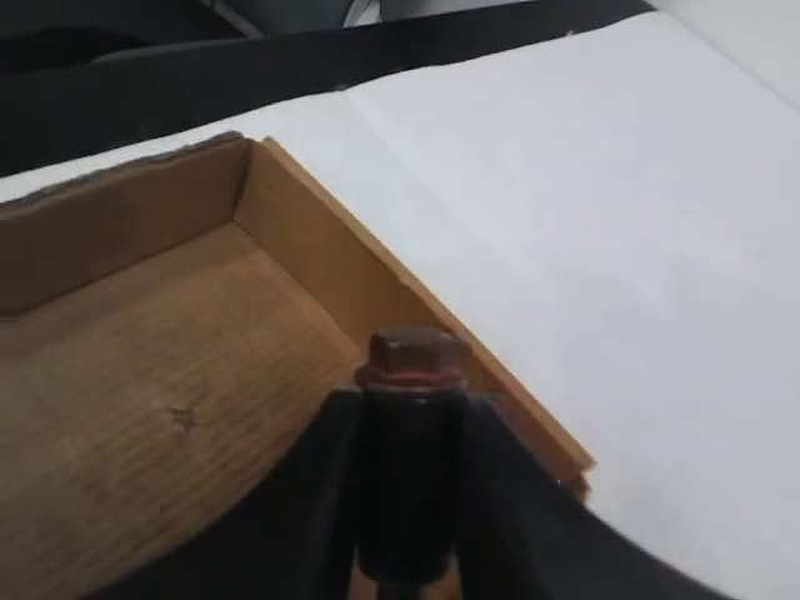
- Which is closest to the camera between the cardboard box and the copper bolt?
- The copper bolt, I think.
